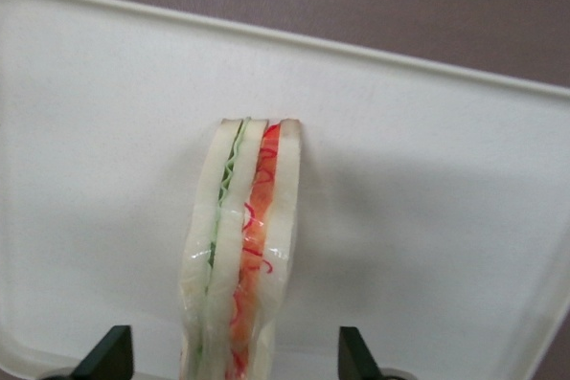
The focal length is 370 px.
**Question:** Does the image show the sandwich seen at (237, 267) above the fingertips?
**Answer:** Yes.

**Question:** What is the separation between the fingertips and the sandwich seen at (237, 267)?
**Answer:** Estimated at 3.4 cm.

